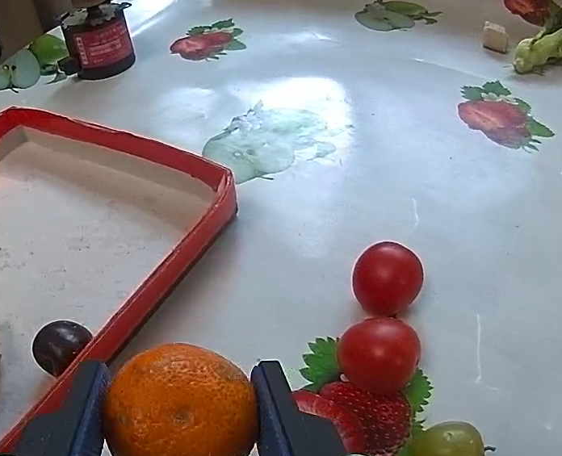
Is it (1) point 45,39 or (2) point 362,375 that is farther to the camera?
(1) point 45,39

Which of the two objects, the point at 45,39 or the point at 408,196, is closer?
the point at 408,196

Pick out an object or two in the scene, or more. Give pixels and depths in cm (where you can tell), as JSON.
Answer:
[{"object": "tray", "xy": [204, 207]}, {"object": "green grape", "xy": [448, 453], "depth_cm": 16.1}, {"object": "small beige cube", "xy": [496, 38], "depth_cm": 40.8}]

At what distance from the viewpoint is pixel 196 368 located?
0.105 meters

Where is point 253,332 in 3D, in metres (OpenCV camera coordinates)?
(-0.012, 0.048, 0.223)

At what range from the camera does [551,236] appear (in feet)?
0.844

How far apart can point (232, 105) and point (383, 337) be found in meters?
0.227

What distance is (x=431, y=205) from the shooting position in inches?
10.91

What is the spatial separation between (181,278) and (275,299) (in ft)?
0.161

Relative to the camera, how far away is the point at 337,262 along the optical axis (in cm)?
25.0

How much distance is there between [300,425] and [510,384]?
0.148 metres

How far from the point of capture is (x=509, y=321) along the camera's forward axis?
221 millimetres

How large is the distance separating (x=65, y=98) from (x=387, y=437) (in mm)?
362

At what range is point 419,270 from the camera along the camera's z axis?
0.217 m

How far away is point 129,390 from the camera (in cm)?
10.1

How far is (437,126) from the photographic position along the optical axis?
1.087ft

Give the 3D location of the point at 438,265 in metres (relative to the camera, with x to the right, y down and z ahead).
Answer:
(0.082, 0.019, 0.246)

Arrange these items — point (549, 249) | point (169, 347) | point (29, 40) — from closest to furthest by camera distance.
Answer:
point (169, 347) → point (549, 249) → point (29, 40)
